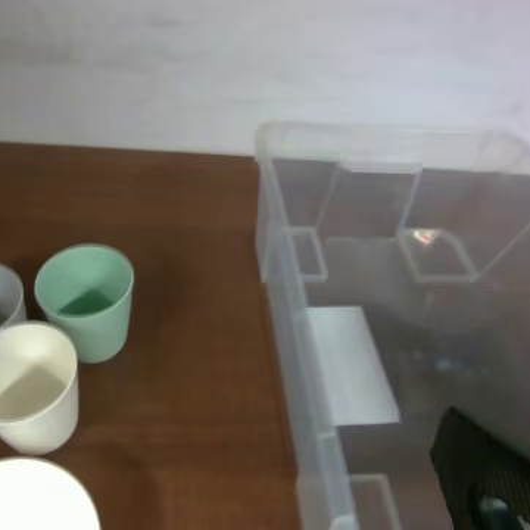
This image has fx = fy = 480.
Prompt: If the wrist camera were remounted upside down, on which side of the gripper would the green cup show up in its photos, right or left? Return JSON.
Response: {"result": "right"}

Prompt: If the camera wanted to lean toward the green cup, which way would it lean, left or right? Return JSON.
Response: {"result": "left"}

